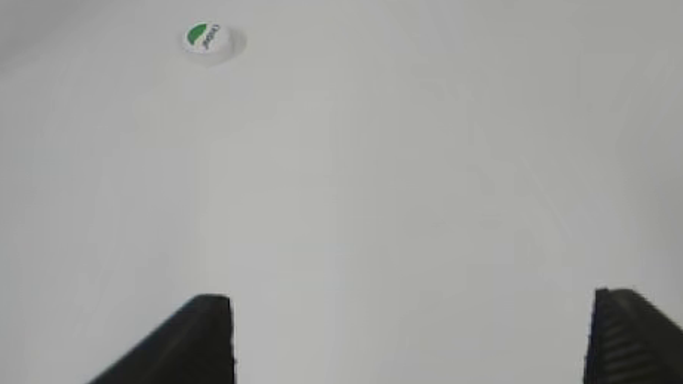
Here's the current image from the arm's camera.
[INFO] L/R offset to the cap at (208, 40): Left 4.7 inches.
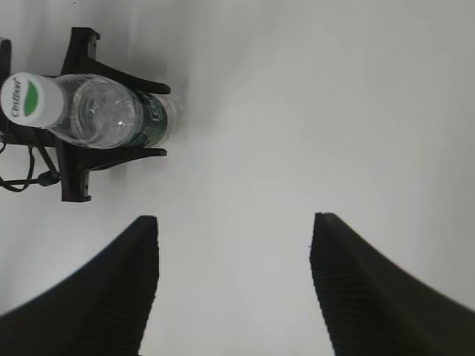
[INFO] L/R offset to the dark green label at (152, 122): Left 2.5 inches.
